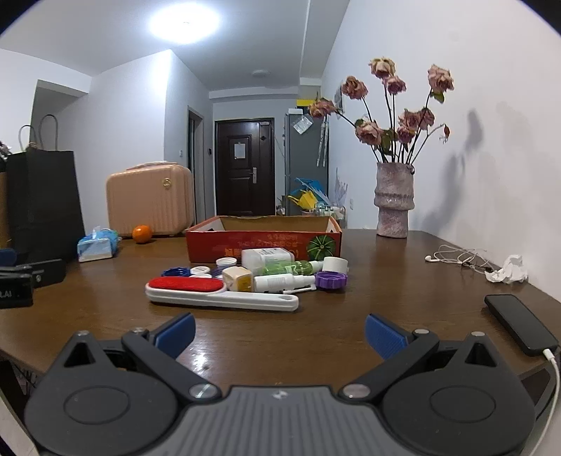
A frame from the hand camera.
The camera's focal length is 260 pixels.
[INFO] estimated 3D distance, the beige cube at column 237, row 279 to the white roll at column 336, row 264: 0.170 m
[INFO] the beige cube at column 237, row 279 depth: 0.364 m
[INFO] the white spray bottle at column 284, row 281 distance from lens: 0.390 m
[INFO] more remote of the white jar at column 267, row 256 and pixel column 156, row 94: Pixel column 156, row 94
